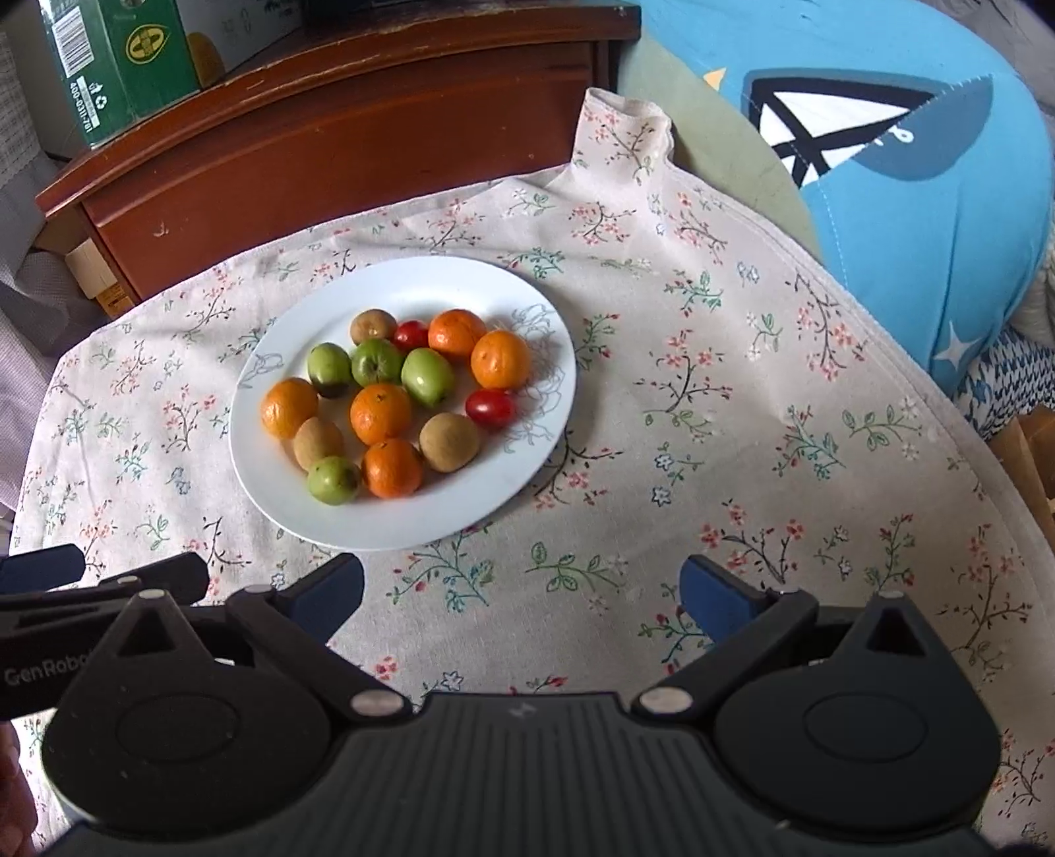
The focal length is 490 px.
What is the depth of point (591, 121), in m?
0.291
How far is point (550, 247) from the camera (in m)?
0.337
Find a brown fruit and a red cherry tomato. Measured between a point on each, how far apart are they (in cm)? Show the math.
Brown fruit: at (316, 438), depth ≈ 23.1 cm
Red cherry tomato: at (492, 409), depth ≈ 24.1 cm
Offset across the image ≈ 8.9 cm
Depth offset = 24.1 − 23.1 = 1.0 cm
Straight-line distance = √(offset across the image² + depth offset²) = √(8.9² + 1.0²) = 9.0 cm
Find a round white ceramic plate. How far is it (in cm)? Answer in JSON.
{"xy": [419, 287], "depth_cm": 30.8}
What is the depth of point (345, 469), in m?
0.213
